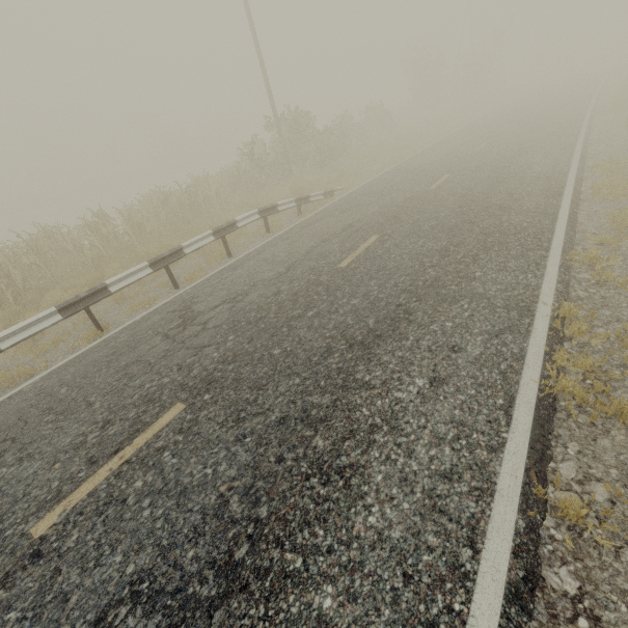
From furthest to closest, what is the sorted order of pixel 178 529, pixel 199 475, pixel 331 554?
pixel 199 475 → pixel 178 529 → pixel 331 554

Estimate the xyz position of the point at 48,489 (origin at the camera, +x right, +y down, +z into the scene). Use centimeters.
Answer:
(-286, 189, 359)

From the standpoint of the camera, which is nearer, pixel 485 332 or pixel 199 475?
pixel 199 475

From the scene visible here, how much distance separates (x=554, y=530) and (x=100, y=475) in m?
4.28

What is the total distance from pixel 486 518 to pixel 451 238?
5.77 metres

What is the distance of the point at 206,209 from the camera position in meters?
15.8

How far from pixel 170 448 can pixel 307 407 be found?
62.4 inches

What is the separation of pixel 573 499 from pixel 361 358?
96.7 inches

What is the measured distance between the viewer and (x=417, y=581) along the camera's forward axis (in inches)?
89.4

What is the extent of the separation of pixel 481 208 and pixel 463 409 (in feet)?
21.7

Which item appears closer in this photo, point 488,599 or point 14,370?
point 488,599

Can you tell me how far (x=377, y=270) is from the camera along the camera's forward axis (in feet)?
21.1

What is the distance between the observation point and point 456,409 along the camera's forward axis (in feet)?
11.2

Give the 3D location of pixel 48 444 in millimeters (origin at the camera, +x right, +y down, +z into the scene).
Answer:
(-3353, 1652, 4224)

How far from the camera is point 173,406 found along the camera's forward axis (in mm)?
4295

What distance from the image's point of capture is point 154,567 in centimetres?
267

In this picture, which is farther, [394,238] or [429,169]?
[429,169]

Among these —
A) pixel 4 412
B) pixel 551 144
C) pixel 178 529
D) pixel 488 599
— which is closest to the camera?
pixel 488 599

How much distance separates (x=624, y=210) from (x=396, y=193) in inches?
235

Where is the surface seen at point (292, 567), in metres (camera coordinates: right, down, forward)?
(-0.16, 1.92, 2.48)
